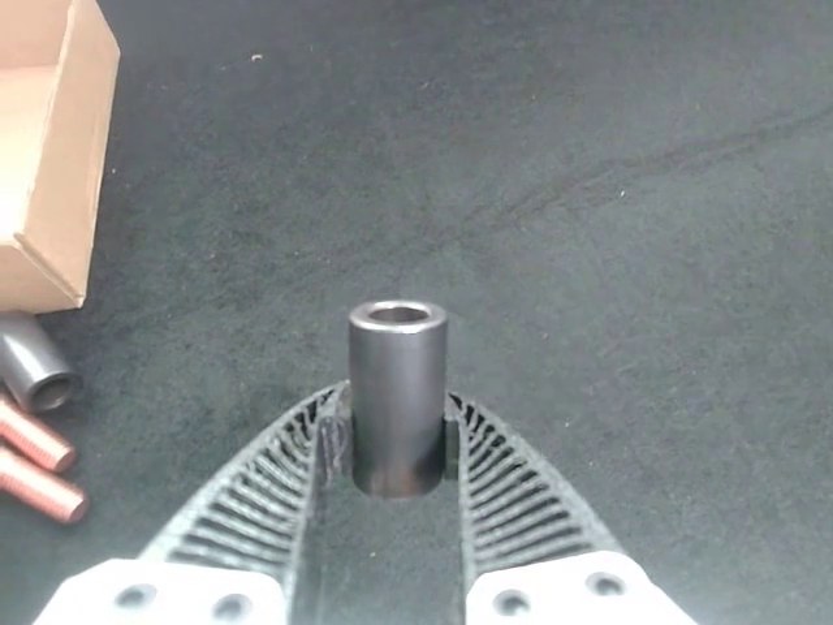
Determine the length of the upright grey sleeve. Report lengths in meters.
0.039 meters
Would you mind estimating how wide the upright grey sleeve is in meters?
0.018 meters
